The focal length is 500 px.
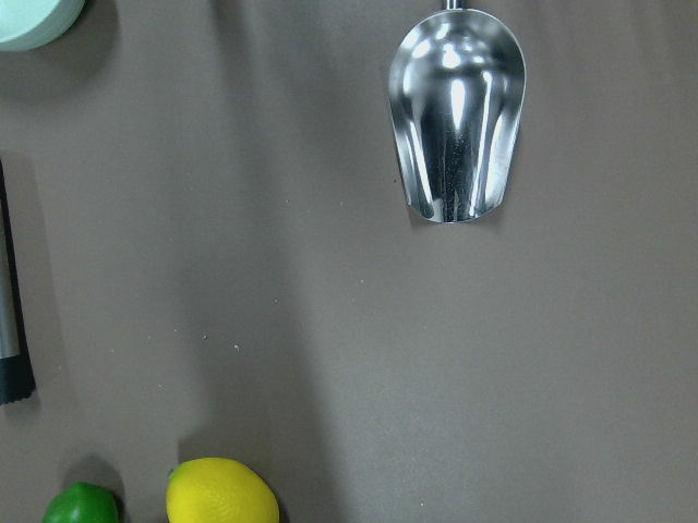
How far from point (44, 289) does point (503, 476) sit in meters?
0.399

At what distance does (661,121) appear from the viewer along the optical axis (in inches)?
15.19

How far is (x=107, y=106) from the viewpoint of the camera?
0.409 m

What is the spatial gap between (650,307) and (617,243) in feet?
0.182

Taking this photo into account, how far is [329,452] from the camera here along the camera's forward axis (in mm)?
401

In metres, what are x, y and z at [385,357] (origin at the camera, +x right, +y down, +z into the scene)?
(0.028, 0.078, 0.398)

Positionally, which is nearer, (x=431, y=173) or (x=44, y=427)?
(x=431, y=173)

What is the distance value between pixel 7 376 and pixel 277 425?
21.4 cm

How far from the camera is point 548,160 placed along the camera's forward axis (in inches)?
15.37

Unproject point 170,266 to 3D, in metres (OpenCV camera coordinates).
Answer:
(-0.145, 0.005, 0.407)

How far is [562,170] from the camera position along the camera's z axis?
1.279ft

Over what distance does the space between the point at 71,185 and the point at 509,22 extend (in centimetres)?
37.3

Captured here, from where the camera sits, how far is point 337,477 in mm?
401

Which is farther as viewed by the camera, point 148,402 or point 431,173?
point 148,402

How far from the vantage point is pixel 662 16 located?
1.263ft

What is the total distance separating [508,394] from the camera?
0.394 meters

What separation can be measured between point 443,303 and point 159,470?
0.871 ft

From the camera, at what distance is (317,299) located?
0.401m

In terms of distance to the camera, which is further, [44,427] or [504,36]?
[44,427]

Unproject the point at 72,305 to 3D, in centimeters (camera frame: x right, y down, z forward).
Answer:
(-22.7, 3.7, 41.1)

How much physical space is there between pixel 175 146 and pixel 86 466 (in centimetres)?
27.1
